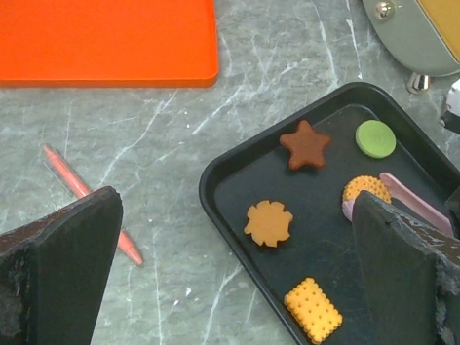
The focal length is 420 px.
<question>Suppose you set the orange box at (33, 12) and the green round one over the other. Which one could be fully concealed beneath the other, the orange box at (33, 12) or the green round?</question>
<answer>the green round</answer>
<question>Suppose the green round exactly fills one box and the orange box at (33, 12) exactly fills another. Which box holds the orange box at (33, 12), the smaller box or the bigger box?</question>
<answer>the bigger box</answer>
